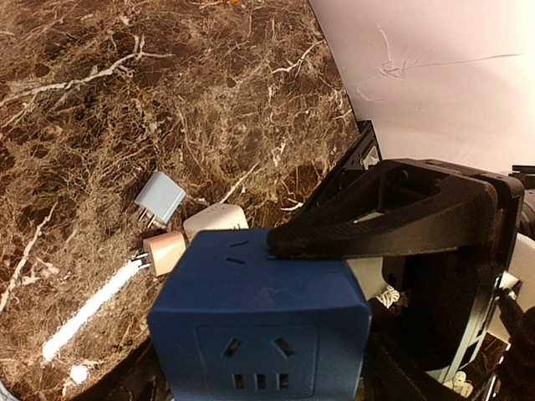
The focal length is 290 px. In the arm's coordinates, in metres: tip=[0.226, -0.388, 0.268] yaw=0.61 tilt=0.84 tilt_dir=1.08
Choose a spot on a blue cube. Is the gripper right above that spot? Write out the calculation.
Blue cube: at (259, 334)
Going straight down, the gripper lands at: (267, 353)
Gap right in the picture: about -0.018 m
Gap up in the picture: about 0.022 m
Picture right, in the arm's axes = (cos(yaw), sin(yaw)) = (cos(0.61), sin(0.61)) = (0.820, 0.573)
Picture up, in the arm's axes = (-sin(yaw), cos(yaw)) = (-0.573, 0.820)
Move = gap right * picture right + gap up * picture up = -0.018 * (0.820, 0.573) + 0.022 * (-0.573, 0.820) = (-0.027, 0.008) m
Target = tip + move = (0.226, -0.388) + (-0.027, 0.008) = (0.199, -0.380) m
Length of the move = sqrt((-0.027)^2 + 0.008^2) = 0.028 m
Lined up (within 0.02 m)? 0.028 >= 0.02, so no
